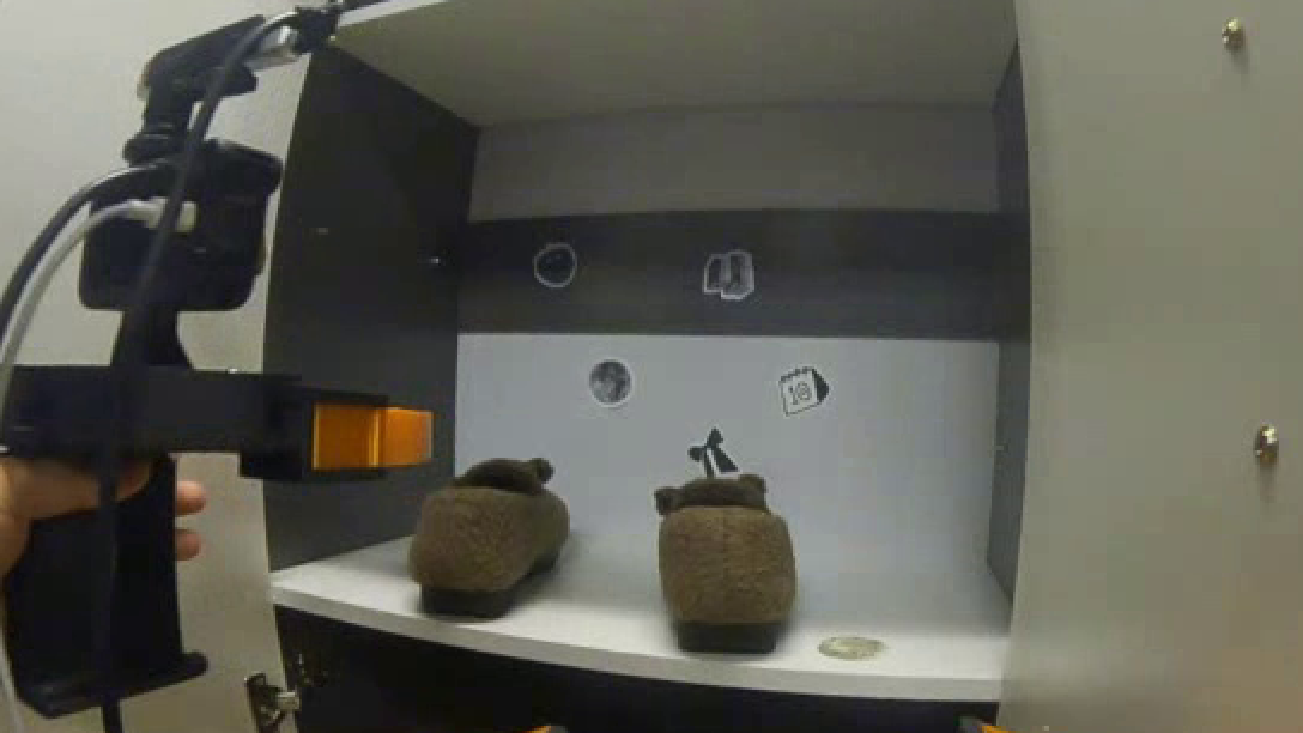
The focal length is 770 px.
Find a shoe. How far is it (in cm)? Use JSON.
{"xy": [724, 540], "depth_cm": 39.5}
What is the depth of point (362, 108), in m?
0.503
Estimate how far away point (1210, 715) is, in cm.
14.0
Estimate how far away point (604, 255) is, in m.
0.673
